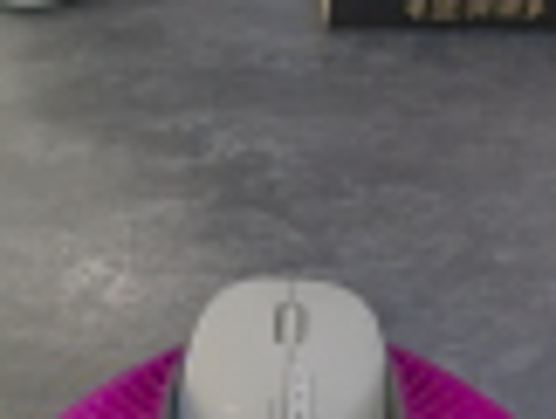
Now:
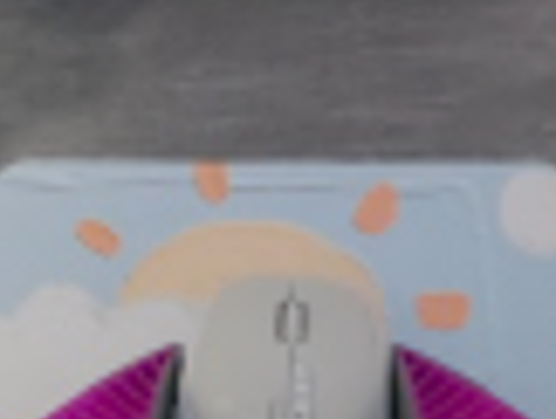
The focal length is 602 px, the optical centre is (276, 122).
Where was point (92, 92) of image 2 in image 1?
out of view
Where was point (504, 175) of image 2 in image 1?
out of view
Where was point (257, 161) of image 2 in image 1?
out of view
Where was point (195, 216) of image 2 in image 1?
out of view
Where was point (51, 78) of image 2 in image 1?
out of view
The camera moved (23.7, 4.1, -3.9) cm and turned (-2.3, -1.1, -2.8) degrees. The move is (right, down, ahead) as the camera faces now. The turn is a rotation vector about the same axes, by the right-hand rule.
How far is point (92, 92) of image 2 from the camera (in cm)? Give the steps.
Match in image 1: out of view, so can't triangulate
Depth ~ 27.2 cm
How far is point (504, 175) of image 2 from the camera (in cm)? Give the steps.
Match in image 1: out of view, so can't triangulate
Depth ~ 24.1 cm
